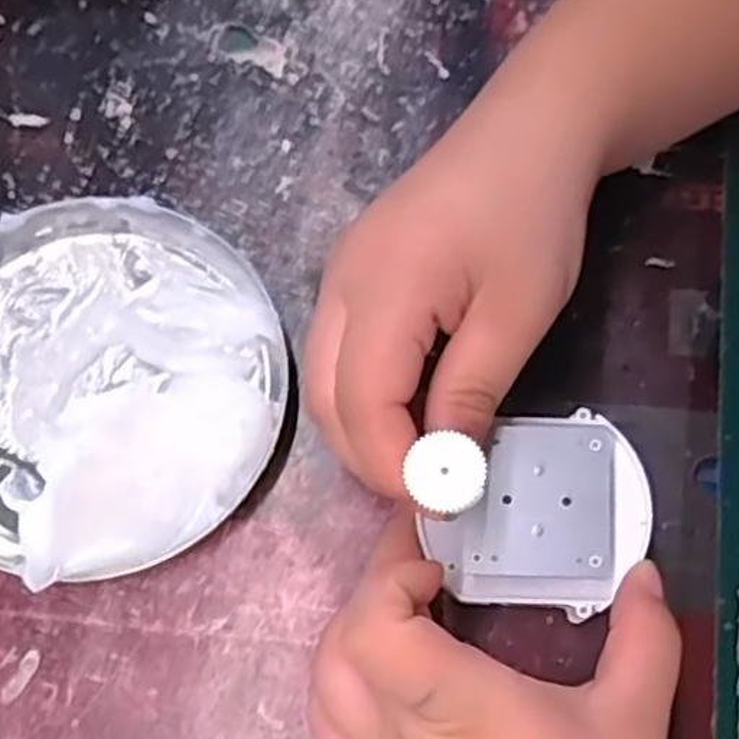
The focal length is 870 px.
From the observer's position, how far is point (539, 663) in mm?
271

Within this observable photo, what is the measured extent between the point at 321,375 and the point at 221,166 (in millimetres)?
132

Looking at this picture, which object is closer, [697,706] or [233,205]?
[697,706]

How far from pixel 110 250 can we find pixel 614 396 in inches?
7.30

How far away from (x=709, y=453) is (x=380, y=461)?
0.131m

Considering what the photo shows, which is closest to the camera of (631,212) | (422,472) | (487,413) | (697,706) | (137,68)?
(422,472)

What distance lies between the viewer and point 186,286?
0.316m

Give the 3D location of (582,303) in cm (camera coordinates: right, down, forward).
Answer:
(7.6, -2.3, 30.8)

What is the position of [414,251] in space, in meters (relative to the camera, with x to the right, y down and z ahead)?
(0.012, -0.029, 0.222)

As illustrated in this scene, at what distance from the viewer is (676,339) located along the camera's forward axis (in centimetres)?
30.0

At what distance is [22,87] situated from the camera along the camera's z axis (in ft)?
1.142

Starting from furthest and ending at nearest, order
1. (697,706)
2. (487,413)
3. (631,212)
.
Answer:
1. (631,212)
2. (697,706)
3. (487,413)

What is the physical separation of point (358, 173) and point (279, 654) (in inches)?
6.84

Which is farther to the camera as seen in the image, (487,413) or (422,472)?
(487,413)

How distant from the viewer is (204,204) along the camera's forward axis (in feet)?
1.080

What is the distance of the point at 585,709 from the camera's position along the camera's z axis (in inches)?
8.34

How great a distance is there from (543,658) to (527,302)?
0.119m

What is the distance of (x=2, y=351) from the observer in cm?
31.6

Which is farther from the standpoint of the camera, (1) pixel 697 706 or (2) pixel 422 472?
(1) pixel 697 706

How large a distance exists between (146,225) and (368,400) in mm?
142

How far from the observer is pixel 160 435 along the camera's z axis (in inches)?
11.07

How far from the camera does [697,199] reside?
0.316m

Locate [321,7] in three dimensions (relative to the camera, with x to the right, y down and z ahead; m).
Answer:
(-0.017, -0.136, 0.351)
